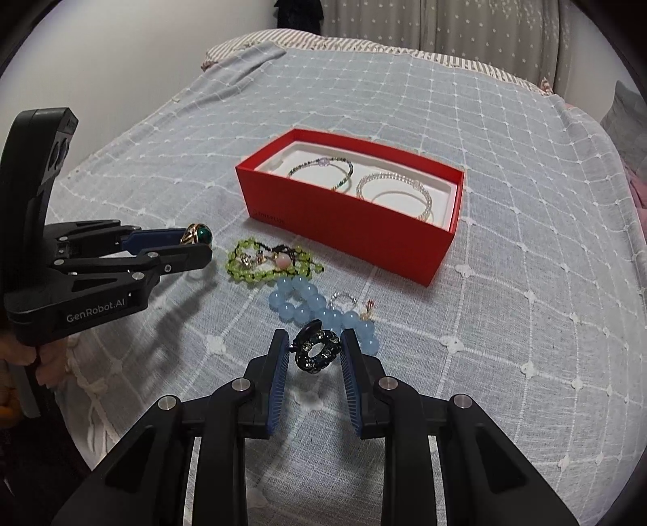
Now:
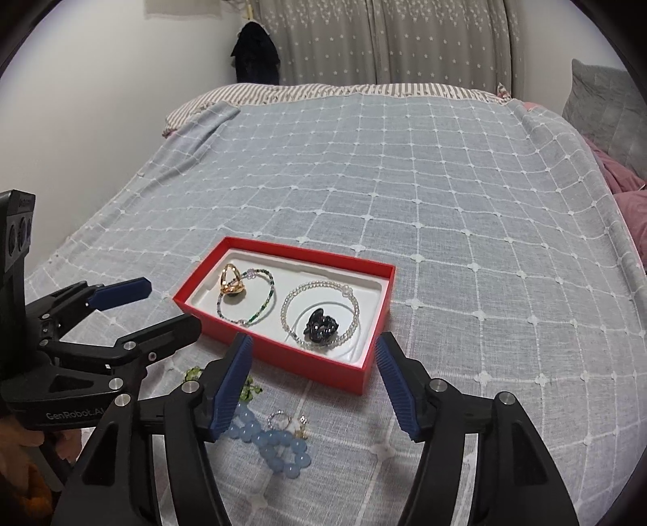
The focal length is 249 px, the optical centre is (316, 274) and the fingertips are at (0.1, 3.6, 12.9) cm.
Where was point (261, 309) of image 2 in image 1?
[336, 186]
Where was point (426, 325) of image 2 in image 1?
[480, 239]
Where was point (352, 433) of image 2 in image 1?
[421, 322]
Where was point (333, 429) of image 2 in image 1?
[402, 315]
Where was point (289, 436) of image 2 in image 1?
[356, 318]
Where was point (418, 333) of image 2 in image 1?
[474, 243]
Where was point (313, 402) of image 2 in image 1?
[379, 286]
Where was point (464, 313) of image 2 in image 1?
[510, 241]
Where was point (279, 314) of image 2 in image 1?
[355, 192]
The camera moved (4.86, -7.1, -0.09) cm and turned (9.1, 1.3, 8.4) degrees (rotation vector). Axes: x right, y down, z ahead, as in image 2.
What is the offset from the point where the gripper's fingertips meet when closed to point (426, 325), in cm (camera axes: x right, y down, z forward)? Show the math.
Same point in image 1: (480, 239)
Lens distortion: too large to triangulate
Depth ≈ 21.3 cm
Right of the camera ≈ 10.3 cm
Down from the camera ≈ 4.8 cm
From the fingertips = (right, down, depth) − fingertips = (10.3, 4.8, 21.3) − (0.1, 3.6, 12.9) = (10.2, 1.2, 8.4) cm
Between the fingers? no
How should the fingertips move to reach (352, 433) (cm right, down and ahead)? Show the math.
Same point in image 1: (421, 322)
Lens distortion: too large to triangulate
Depth ≈ 15.6 cm
Right of the camera ≈ 2.7 cm
Down from the camera ≈ 11.8 cm
From the fingertips = (right, down, depth) − fingertips = (2.7, 11.8, 15.6) − (0.1, 3.6, 12.9) = (2.6, 8.2, 2.7) cm
Between the fingers? no
